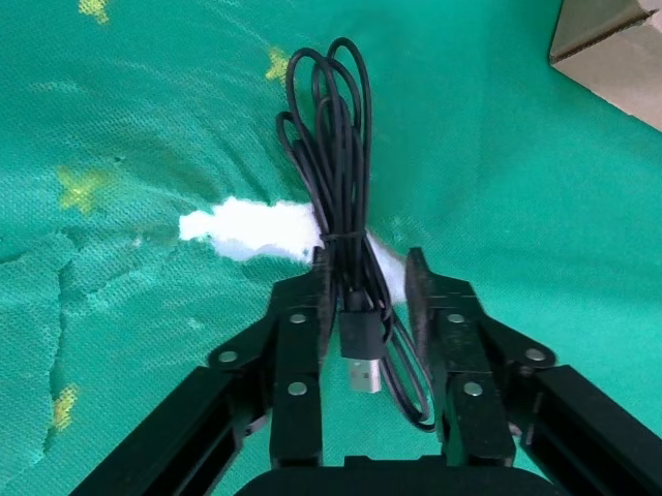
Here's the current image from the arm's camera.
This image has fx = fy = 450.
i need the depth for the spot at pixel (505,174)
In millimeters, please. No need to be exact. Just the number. 201
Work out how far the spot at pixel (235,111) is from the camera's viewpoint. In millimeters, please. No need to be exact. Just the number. 163
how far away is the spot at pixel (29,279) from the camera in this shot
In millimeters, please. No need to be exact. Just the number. 140
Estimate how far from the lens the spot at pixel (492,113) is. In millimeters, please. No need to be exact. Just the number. 201
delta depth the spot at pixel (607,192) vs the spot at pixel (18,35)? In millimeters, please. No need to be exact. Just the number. 79
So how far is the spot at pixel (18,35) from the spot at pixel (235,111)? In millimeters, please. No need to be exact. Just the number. 69
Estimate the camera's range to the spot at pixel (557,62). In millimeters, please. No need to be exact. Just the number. 210
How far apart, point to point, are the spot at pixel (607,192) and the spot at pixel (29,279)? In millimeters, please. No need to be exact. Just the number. 248
